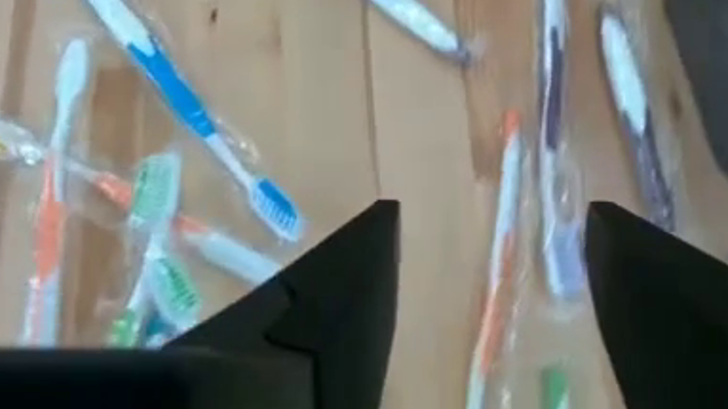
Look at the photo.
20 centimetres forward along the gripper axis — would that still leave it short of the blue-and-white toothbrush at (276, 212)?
no

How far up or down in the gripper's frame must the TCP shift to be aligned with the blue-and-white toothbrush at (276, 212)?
0.080 metres down

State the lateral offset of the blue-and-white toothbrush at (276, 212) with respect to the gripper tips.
0.082 metres to the left

